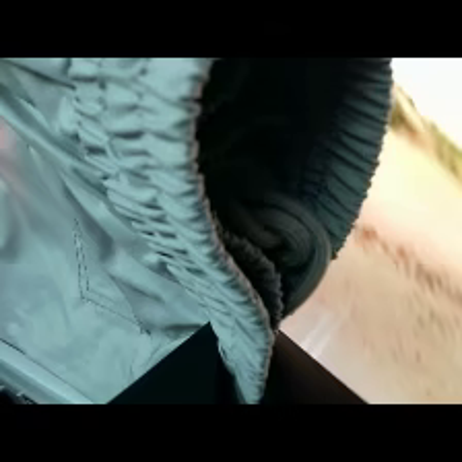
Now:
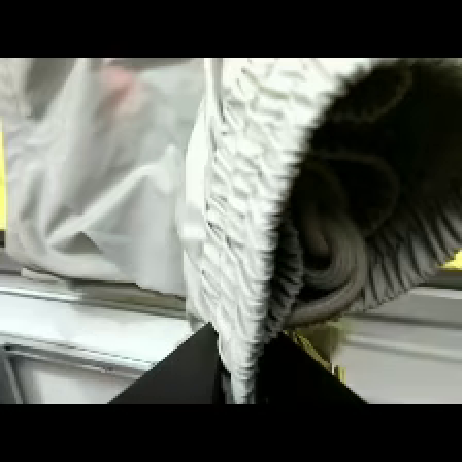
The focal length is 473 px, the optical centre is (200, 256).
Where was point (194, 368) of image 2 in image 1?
on the gripper
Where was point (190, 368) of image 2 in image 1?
on the gripper
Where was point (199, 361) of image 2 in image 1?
on the gripper
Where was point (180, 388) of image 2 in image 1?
on the gripper
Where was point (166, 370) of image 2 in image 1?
on the gripper
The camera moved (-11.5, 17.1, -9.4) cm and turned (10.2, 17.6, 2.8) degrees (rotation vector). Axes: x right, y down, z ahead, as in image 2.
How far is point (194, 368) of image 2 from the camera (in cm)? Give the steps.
In image 1: it moves with the camera, so can't triangulate
Depth by eye: about 12.1 cm
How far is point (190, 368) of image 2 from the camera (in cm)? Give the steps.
In image 1: it moves with the camera, so can't triangulate
Depth by eye: about 12.1 cm
